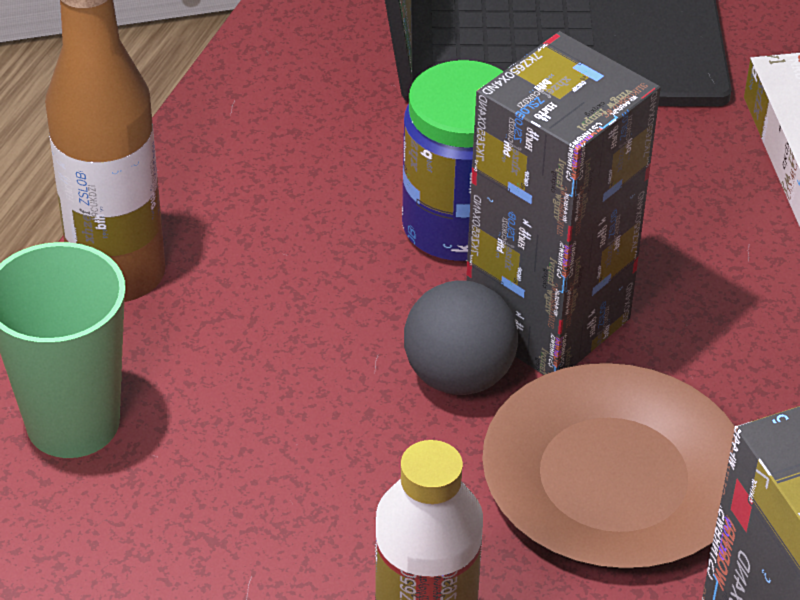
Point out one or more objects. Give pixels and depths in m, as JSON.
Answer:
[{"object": "ball", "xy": [460, 337], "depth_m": 1.202}, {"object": "bottle", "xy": [428, 530], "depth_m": 1.040}]

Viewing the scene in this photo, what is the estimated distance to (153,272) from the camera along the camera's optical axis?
51.10 inches

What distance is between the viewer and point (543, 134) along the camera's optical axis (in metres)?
1.14

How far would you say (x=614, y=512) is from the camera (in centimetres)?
118.3

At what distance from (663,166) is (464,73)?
7.06 inches

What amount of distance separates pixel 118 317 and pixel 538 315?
0.25 m

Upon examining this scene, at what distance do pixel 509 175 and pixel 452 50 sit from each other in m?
0.29

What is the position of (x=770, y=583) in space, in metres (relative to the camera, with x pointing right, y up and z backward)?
(0.178, -0.136, -1.017)

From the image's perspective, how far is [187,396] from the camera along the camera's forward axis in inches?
49.01

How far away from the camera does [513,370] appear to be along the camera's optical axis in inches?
49.74

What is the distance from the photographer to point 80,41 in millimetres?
1172

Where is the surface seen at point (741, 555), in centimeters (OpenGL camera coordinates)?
(16.8, -12.5, -104.1)

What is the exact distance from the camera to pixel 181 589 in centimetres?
114.7

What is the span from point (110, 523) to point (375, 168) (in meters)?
0.33

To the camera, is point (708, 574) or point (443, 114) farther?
point (443, 114)

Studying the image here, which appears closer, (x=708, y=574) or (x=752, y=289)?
(x=708, y=574)

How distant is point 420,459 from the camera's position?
1036 mm

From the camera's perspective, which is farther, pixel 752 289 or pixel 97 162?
pixel 752 289
